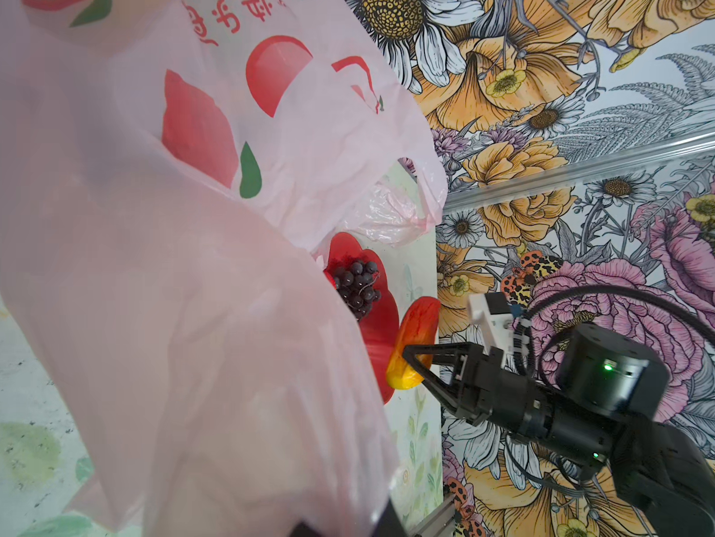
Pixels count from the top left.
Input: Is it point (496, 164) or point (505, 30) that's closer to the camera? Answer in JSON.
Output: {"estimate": "point (505, 30)"}
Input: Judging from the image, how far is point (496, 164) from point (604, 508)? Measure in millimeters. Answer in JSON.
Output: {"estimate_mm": 723}
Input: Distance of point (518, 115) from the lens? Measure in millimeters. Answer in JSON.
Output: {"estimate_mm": 632}
